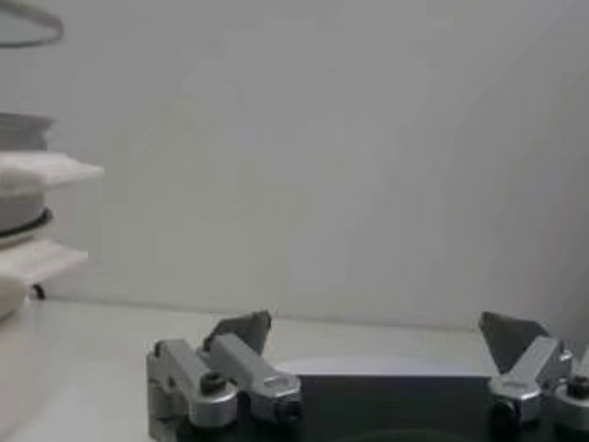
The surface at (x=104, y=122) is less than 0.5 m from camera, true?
nope

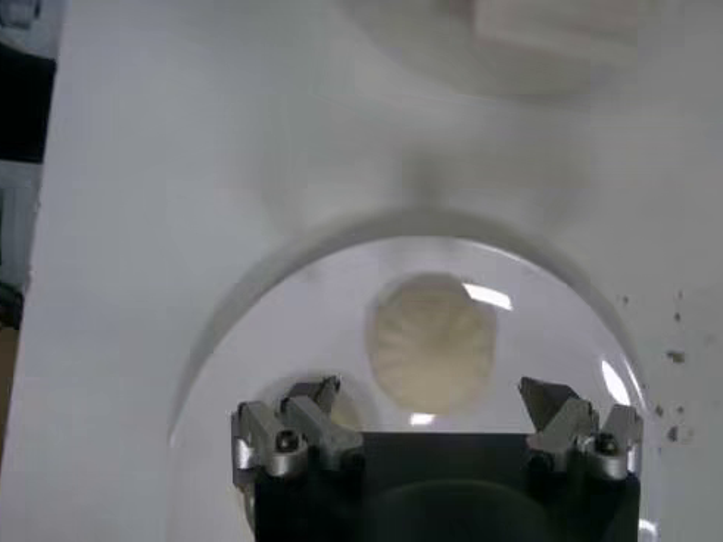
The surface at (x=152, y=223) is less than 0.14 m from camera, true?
nope

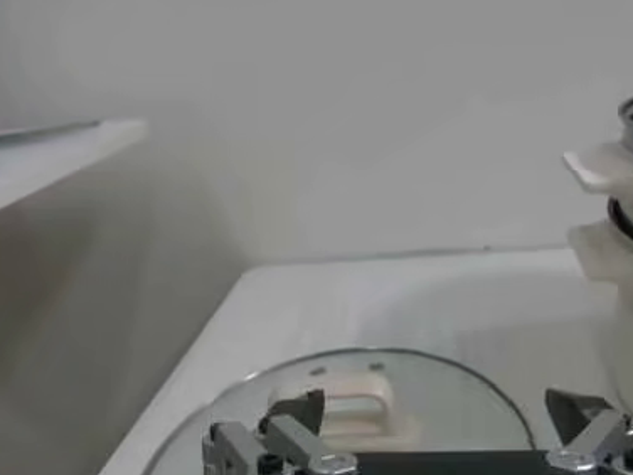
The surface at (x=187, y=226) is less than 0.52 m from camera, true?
nope

